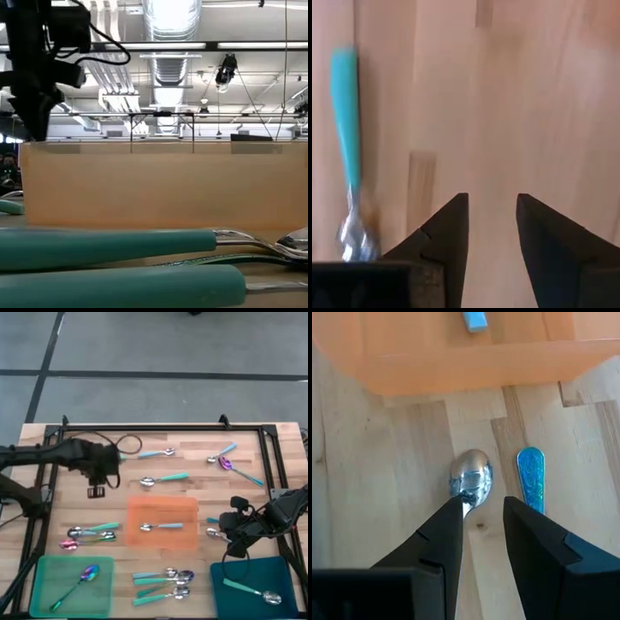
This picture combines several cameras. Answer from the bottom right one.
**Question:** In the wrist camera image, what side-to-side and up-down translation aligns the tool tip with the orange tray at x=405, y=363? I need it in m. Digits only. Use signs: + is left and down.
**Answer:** [0.042, -0.054]

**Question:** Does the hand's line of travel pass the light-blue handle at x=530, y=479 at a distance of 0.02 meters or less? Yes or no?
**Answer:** No

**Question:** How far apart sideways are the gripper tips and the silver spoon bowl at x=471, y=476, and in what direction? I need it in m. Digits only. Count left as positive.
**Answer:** 0.005

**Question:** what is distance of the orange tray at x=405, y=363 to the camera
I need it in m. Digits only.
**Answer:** 0.146

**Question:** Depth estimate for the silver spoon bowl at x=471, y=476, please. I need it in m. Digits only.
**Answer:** 0.194

